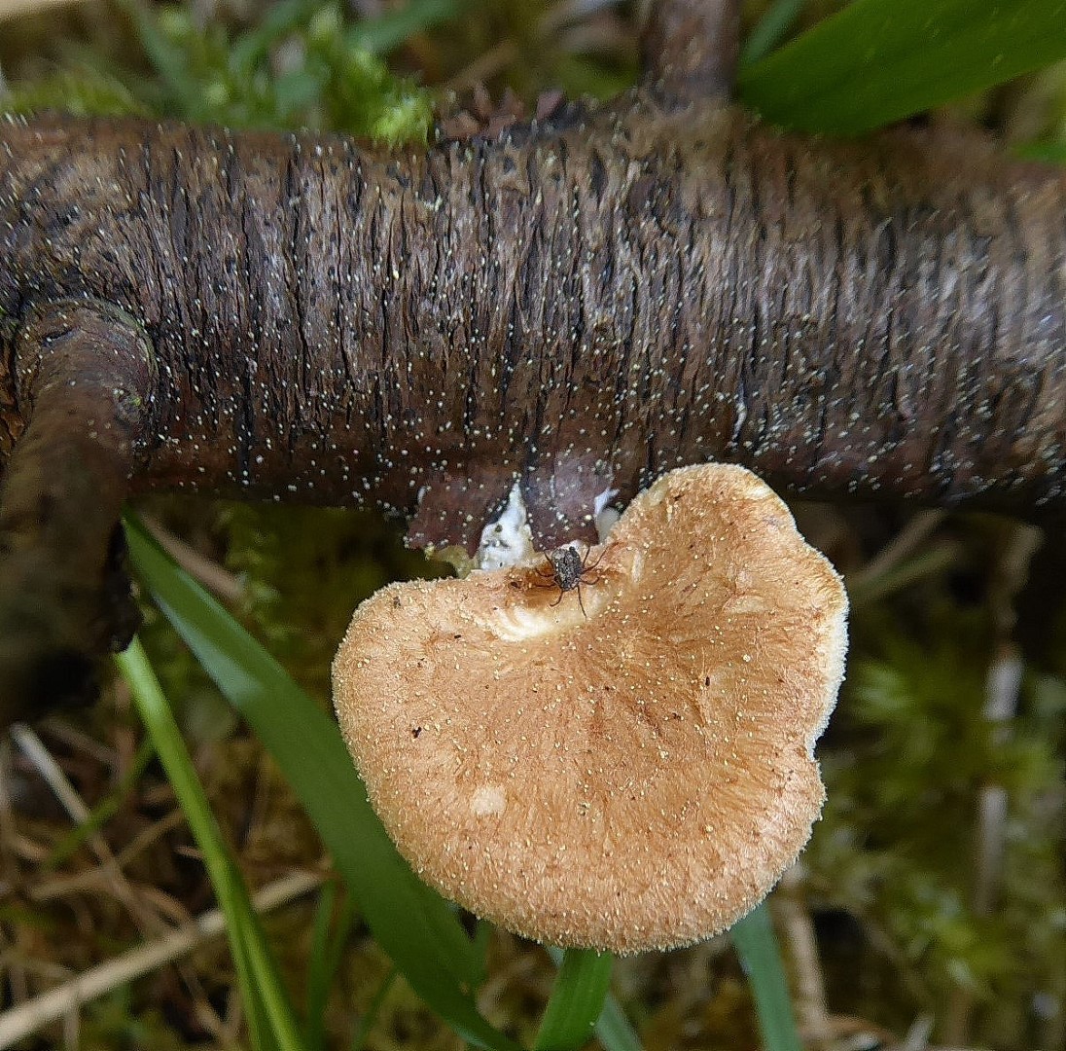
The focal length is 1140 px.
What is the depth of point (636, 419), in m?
0.08
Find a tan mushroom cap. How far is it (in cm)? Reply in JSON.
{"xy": [607, 720], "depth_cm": 6.8}
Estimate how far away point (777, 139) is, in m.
0.08
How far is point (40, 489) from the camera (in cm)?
5.7
